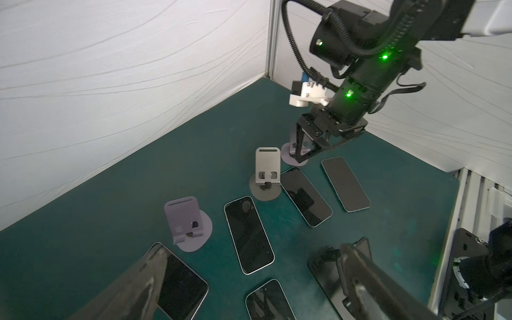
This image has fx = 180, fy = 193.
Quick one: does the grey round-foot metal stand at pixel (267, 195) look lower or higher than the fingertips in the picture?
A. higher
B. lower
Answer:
A. higher
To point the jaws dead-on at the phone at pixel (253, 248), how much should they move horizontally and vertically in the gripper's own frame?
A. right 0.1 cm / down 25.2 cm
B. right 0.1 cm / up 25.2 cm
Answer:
A. right 0.1 cm / down 25.2 cm
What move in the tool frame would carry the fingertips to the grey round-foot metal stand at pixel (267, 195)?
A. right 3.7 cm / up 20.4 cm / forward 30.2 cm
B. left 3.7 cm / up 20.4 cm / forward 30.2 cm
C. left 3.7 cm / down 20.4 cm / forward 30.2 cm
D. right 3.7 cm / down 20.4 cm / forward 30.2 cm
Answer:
D. right 3.7 cm / down 20.4 cm / forward 30.2 cm
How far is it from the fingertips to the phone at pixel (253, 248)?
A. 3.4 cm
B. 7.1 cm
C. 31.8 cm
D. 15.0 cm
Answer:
C. 31.8 cm
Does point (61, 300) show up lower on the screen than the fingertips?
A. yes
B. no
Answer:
A. yes
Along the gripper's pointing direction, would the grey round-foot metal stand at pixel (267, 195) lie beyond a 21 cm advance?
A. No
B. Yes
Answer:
B. Yes
